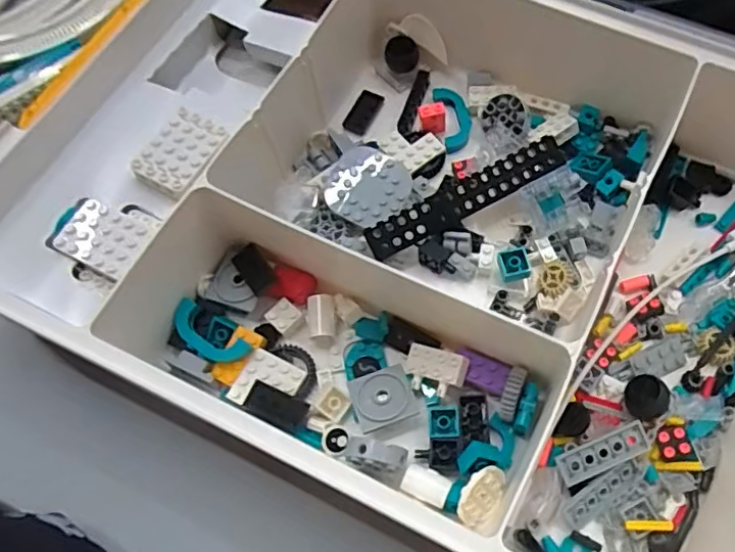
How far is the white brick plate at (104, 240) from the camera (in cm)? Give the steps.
Endpoints: (131, 205), (82, 269)
Actual size ≈ 4.1 cm
Apparent size = √((131 - 82)² + (269 - 205)²) = 81 px
Focal length ≈ 600 px
Distance = focal length · actual size / apparent size = 600 · 4.1 / 81 = 30.4 cm
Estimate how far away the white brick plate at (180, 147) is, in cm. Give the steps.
Endpoints: (208, 116), (151, 187)
Actual size ≈ 4.8 cm
Apparent size = √((208 - 151)² + (187 - 116)²) = 91 px
Distance = focal length · actual size / apparent size = 600 · 4.8 / 91 = 31.6 cm
